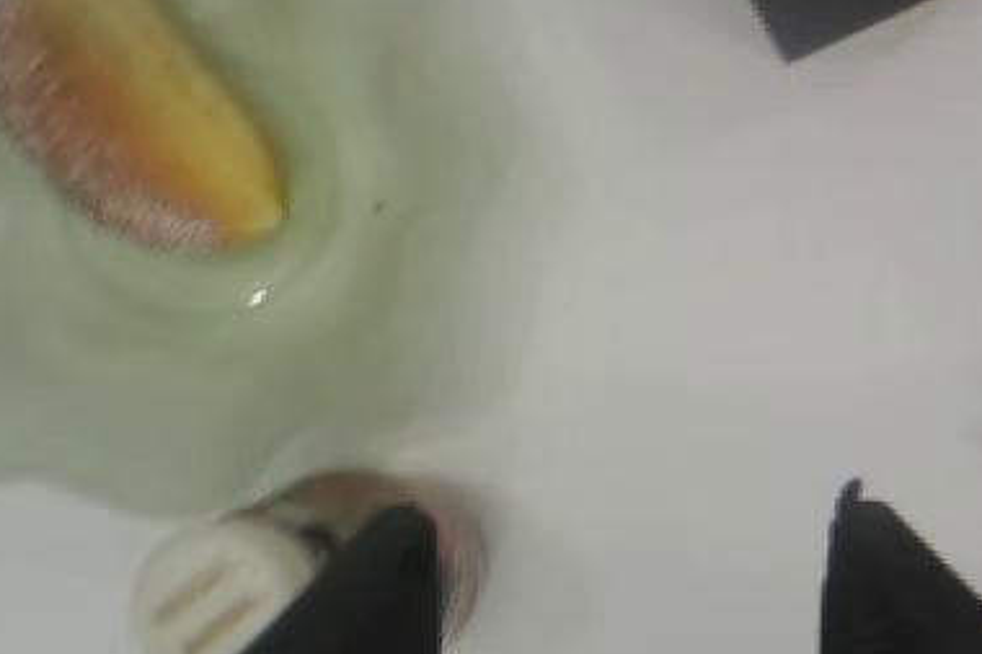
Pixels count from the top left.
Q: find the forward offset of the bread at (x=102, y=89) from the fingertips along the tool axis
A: That'd be 25.2cm.
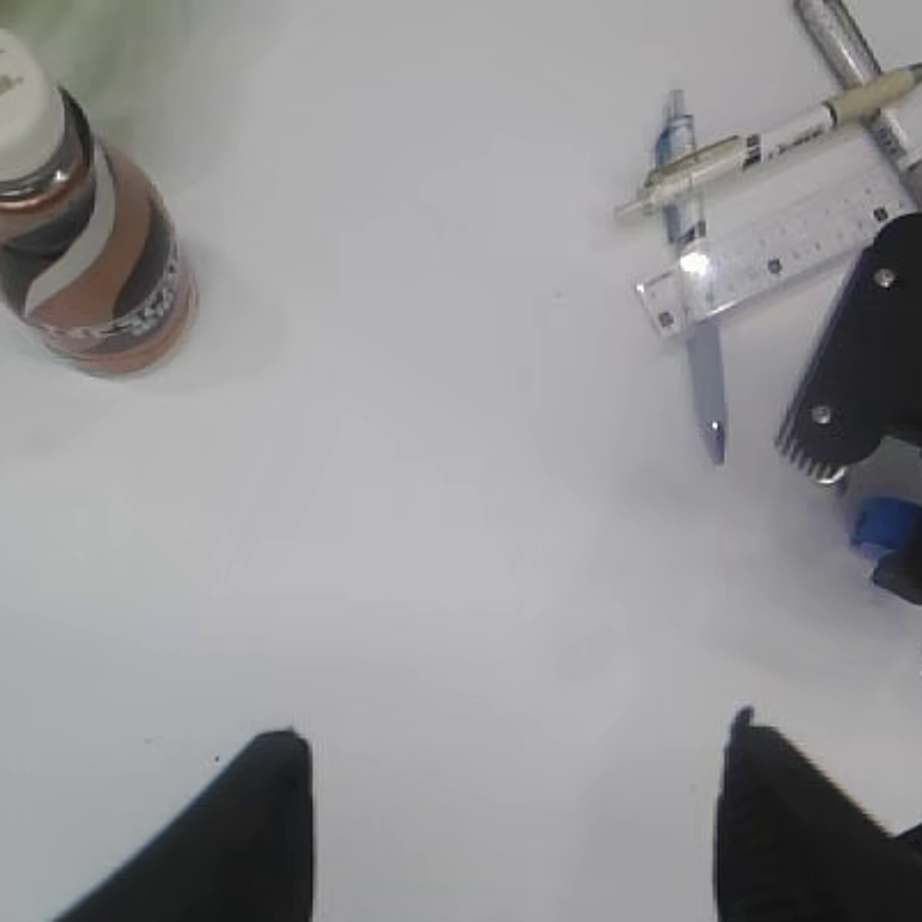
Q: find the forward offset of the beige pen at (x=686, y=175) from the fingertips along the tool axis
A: That'd be 34.9cm.
